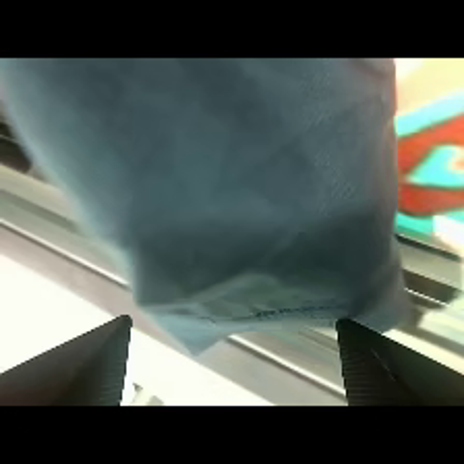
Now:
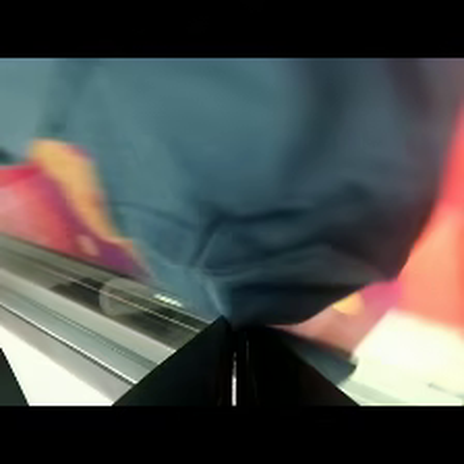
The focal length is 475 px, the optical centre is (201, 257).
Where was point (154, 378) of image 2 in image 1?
on the gripper
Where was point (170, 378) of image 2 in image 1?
on the gripper
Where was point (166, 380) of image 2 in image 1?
on the gripper
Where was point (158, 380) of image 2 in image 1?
on the gripper
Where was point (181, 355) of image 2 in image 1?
on the gripper
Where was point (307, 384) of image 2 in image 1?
on the gripper
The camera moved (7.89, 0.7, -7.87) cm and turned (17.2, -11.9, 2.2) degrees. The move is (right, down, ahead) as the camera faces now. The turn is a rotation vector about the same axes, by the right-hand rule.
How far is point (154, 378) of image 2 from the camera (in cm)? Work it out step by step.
Same point in image 1: it moves with the camera, so can't triangulate
Estimated depth ≈ 11.5 cm
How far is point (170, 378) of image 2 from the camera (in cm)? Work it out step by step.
Same point in image 1: it moves with the camera, so can't triangulate
Estimated depth ≈ 11.5 cm
